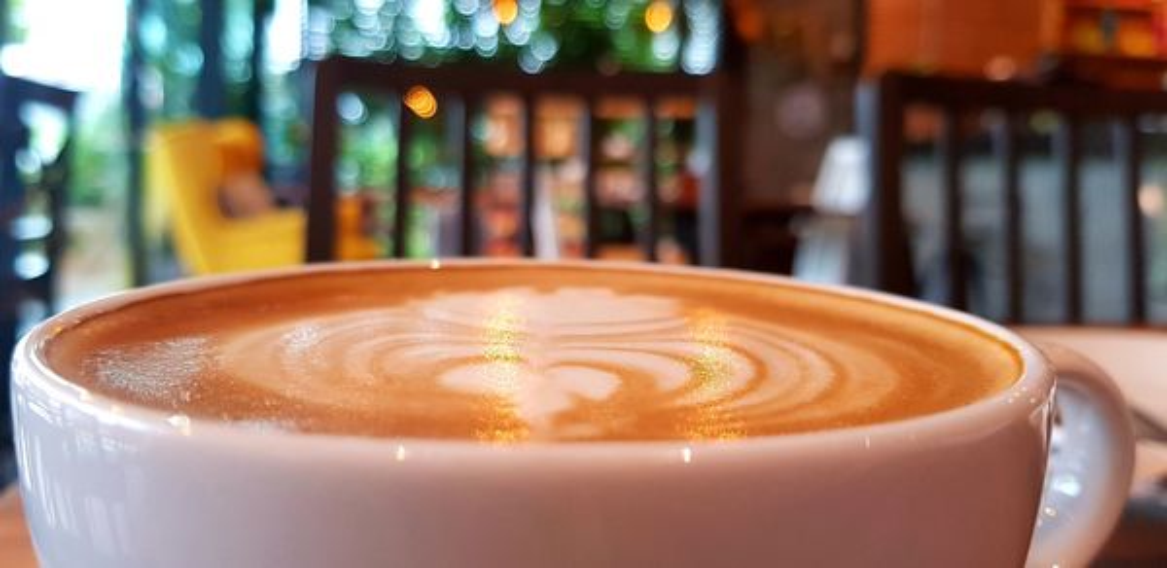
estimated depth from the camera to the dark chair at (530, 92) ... 1.70m
